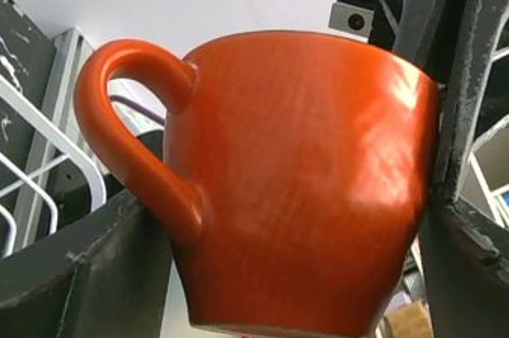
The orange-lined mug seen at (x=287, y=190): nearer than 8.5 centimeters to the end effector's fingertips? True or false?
true
